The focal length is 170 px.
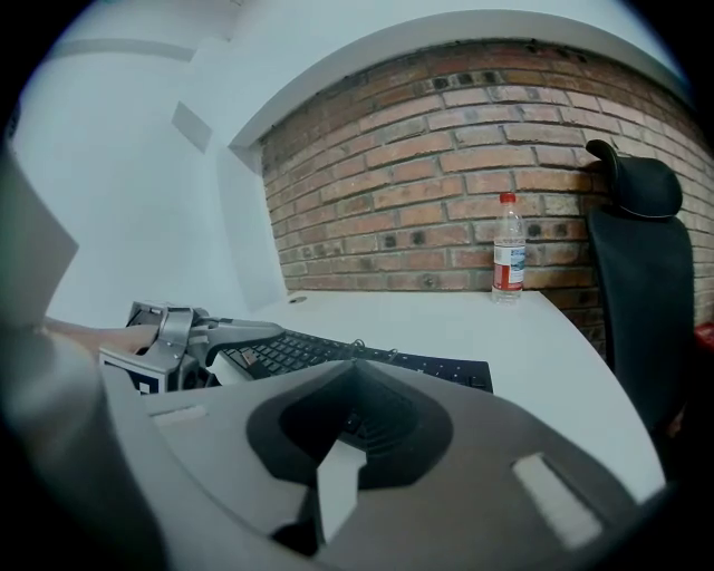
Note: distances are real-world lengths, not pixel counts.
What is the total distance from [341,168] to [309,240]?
0.281 m

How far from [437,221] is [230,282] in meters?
0.766

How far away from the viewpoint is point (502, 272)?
11.27 inches

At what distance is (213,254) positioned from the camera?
0.543 m

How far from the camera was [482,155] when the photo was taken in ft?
0.970

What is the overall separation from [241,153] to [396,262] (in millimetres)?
829

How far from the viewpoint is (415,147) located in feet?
1.194

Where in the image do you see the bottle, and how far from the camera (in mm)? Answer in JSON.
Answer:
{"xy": [510, 249], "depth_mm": 264}

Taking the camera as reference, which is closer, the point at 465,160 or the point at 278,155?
the point at 465,160

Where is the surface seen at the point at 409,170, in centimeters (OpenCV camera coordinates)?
(14.1, -29.8, 39.1)

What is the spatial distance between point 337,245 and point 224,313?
53.4cm

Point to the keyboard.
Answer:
(302,351)

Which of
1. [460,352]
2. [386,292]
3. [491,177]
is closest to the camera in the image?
[460,352]

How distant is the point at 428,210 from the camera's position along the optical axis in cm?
40.1

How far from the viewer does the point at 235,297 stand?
60.9 cm

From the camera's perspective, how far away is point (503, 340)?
21.5 cm

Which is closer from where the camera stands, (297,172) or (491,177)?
(491,177)

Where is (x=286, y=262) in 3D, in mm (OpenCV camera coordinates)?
(-320, -86, 727)

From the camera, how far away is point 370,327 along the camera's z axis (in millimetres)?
351
